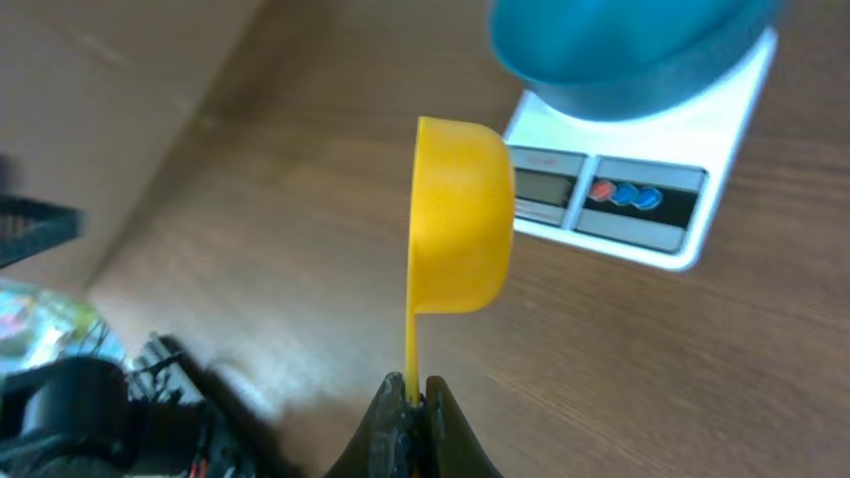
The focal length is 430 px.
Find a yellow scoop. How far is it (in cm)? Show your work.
Position in the image: (461, 199)
Endpoints: (407, 260), (508, 266)
Size in pixels = √((508 - 407)² + (266 - 260)²) = 101 px
True size ≈ 2.7 cm
Distance = focal length × true size / size in pixels = 430 × 2.7 / 101 = 11.5 cm
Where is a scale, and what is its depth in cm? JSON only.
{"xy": [620, 181], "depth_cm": 28.2}
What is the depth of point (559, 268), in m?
0.303
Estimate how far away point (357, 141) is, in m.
0.496
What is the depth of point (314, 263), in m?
0.451
